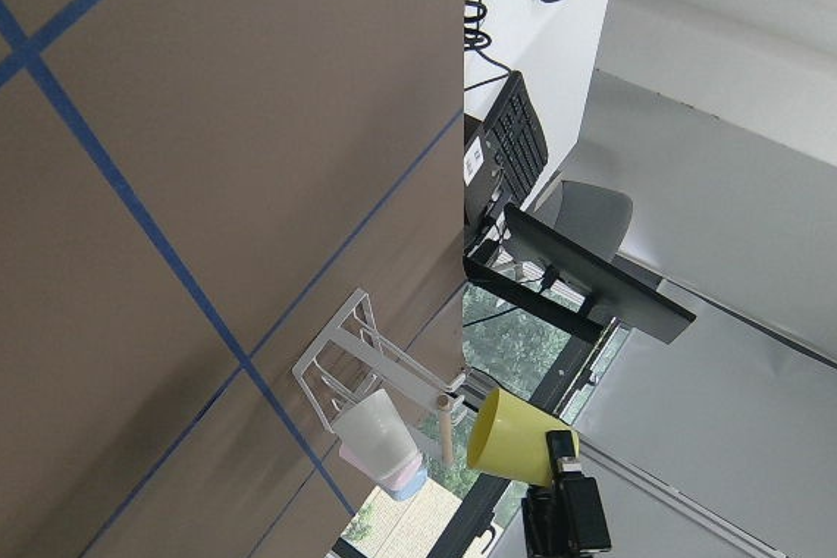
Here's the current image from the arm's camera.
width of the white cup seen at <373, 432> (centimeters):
6.5
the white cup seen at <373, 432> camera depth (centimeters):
75.1
